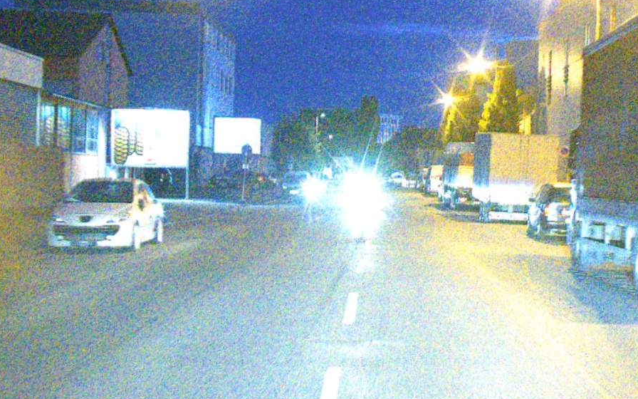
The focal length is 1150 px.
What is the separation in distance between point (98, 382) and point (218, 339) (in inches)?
92.2

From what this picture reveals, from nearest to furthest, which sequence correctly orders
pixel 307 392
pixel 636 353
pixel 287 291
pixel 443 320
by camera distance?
1. pixel 307 392
2. pixel 636 353
3. pixel 443 320
4. pixel 287 291

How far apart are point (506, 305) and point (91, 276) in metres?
7.17

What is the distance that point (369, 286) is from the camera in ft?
52.9

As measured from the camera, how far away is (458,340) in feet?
35.8

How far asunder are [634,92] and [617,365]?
26.1ft

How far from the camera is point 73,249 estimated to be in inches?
890

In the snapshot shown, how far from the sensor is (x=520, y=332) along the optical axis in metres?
11.5

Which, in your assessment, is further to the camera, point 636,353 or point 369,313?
point 369,313

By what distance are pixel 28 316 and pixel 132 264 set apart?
305 inches

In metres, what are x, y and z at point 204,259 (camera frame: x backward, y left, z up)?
(-21.92, 2.14, -1.08)

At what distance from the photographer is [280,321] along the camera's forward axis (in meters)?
12.3

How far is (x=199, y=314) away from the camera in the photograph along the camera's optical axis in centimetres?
1307

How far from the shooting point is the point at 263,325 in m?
11.9

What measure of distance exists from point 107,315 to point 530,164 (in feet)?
102

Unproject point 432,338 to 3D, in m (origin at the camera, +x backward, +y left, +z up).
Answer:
(-11.01, -1.09, -1.28)

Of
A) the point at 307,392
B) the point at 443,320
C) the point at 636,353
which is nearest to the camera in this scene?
the point at 307,392

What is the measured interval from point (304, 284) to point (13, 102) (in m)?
31.2

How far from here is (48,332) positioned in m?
11.7

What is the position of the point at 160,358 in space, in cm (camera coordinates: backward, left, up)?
(-974, 130, -125)

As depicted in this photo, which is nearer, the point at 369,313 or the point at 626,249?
the point at 369,313

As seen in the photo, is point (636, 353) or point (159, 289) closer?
point (636, 353)

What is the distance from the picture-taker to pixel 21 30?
245 feet
